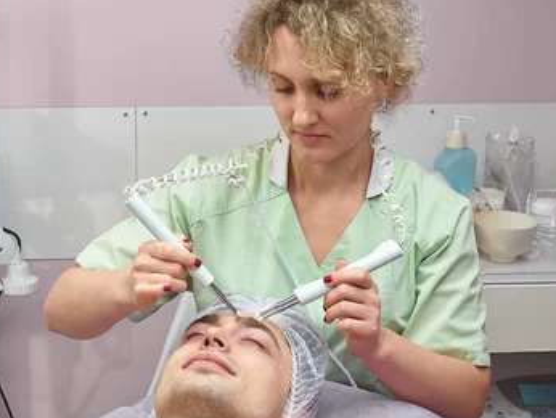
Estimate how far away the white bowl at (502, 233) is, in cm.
223.2
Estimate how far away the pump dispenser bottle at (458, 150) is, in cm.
246.3
